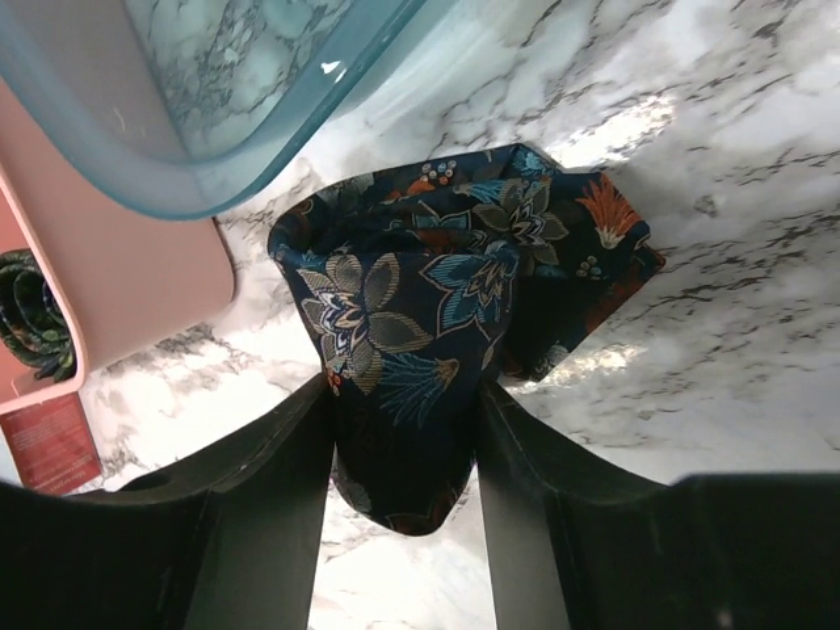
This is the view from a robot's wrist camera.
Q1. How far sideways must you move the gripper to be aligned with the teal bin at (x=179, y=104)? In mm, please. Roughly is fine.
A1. 110 mm to the left.

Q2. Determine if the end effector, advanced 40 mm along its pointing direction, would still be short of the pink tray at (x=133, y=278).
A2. Yes.

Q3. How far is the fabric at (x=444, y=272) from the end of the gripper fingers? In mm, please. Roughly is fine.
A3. 53 mm.

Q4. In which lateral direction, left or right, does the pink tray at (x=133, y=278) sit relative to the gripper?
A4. Left.

